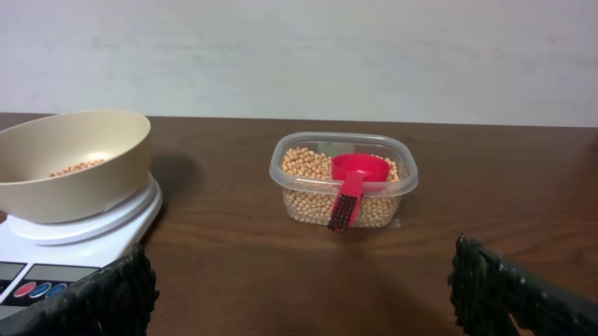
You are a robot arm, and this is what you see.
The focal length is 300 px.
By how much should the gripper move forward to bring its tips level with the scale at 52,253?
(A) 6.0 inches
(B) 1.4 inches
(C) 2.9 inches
A
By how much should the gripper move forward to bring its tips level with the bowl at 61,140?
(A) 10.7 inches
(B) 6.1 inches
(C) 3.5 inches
A
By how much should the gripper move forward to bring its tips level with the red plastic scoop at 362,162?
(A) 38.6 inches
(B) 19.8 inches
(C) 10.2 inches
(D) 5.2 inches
C
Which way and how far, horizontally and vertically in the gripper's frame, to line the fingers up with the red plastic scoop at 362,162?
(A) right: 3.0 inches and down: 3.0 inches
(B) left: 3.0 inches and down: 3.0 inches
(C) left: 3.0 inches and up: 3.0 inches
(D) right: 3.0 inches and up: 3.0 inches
A
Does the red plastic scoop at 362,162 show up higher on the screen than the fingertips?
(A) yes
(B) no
A
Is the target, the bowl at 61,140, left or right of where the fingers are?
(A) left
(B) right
A
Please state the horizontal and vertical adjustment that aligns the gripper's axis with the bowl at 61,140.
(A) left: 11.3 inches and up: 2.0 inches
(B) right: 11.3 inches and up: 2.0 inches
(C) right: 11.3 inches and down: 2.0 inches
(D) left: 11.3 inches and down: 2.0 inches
D
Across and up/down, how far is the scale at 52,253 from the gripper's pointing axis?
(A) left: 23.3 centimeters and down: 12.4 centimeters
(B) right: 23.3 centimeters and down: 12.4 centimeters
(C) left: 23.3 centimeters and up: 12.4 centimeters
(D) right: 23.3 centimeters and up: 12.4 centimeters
A
